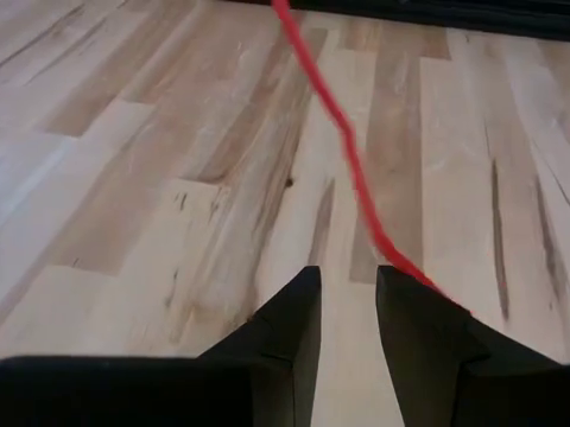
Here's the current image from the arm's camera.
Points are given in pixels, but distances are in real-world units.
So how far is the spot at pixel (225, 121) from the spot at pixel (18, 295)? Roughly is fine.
The vector from the spot at pixel (225, 121) to the spot at pixel (18, 295) has a length of 0.19 meters.

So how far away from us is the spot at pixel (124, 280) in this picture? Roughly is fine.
From the viewpoint of this photo, the spot at pixel (124, 280) is 0.22 meters away.

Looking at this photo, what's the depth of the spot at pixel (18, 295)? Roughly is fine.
The distance from the camera to the spot at pixel (18, 295) comes out to 0.22 meters.

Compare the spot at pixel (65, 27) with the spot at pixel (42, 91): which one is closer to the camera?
Measured from the camera, the closer of the spot at pixel (65, 27) and the spot at pixel (42, 91) is the spot at pixel (42, 91).

